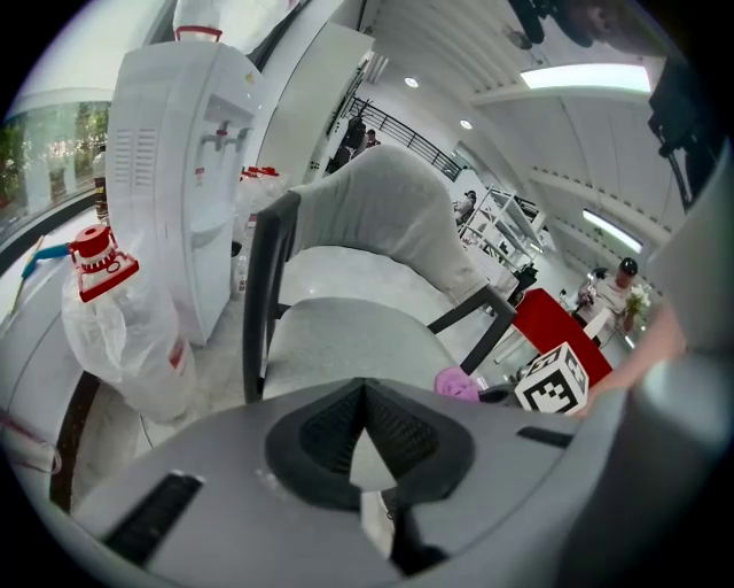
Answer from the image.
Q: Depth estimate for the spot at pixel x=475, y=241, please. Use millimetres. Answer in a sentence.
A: That's 2964 millimeters.
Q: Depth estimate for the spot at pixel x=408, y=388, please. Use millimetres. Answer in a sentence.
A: That's 92 millimeters.
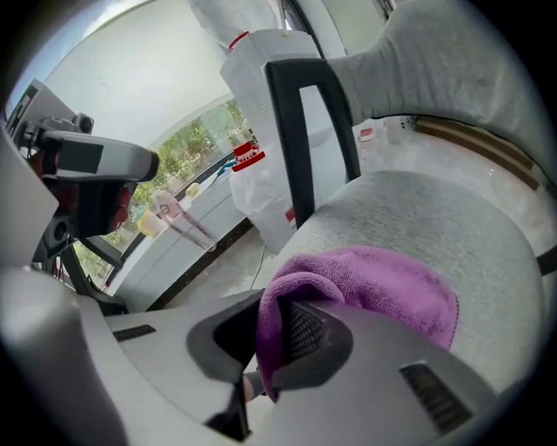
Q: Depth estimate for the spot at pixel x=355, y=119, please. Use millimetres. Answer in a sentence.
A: That's 166 millimeters.
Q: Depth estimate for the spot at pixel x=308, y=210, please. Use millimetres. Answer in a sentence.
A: That's 200 millimeters.
